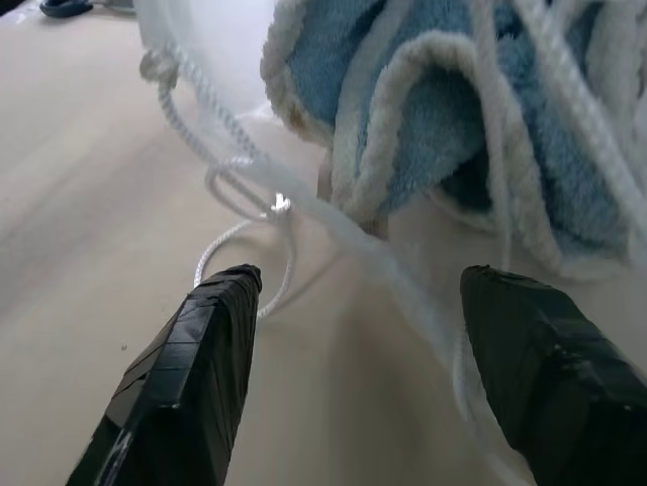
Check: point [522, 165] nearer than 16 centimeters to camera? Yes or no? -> Yes.
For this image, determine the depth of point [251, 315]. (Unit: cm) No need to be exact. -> 9 centimeters or so.
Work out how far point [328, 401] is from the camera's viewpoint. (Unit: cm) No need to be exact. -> Estimated at 11 centimeters.
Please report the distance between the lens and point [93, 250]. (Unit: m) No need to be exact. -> Maybe 0.19 meters.
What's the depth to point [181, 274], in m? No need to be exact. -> Roughly 0.17 meters from the viewpoint.
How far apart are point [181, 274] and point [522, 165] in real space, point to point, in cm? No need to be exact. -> I'd say 13 centimeters.
